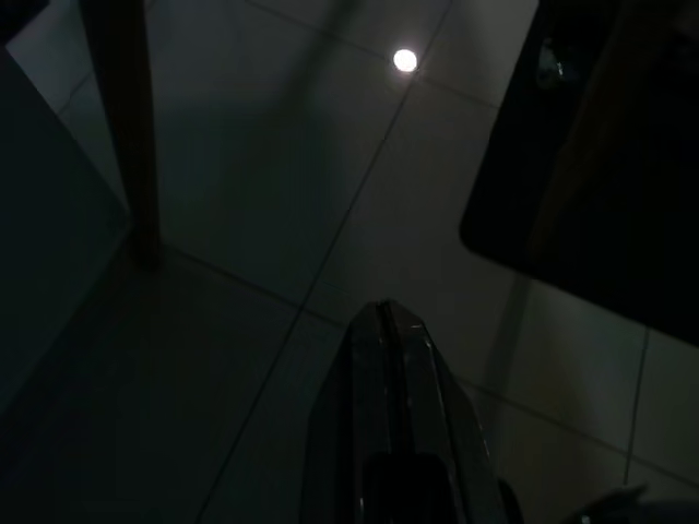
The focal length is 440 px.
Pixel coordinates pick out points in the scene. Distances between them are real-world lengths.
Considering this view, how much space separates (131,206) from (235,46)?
0.49 metres

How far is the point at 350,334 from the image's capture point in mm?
93

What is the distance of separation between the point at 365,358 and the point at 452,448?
23mm

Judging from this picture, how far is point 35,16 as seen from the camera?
93.0cm

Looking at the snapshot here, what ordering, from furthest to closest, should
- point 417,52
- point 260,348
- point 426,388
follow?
point 417,52
point 260,348
point 426,388

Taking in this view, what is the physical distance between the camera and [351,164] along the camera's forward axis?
0.86 metres

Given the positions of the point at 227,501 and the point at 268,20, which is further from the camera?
the point at 268,20

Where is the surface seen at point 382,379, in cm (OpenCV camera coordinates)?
(0.6, 2.1, 7.8)

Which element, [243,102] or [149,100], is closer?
[149,100]

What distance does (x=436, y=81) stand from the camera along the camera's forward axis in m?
0.94

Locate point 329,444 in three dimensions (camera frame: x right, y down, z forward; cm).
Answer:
(-0.3, 3.1, 7.6)

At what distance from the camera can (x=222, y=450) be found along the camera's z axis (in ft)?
2.16

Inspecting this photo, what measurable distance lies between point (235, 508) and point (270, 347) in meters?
0.24

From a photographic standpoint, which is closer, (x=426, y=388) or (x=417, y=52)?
(x=426, y=388)

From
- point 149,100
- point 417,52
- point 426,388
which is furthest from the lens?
point 417,52

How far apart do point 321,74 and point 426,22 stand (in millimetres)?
294

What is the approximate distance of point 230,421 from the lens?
0.67 meters

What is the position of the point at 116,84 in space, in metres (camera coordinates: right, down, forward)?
(-0.235, -0.182, 0.440)

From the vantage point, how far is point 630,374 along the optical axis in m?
0.77

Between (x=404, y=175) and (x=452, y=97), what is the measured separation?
22.7 centimetres

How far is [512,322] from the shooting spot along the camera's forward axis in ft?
2.55

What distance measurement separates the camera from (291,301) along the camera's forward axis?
2.453ft
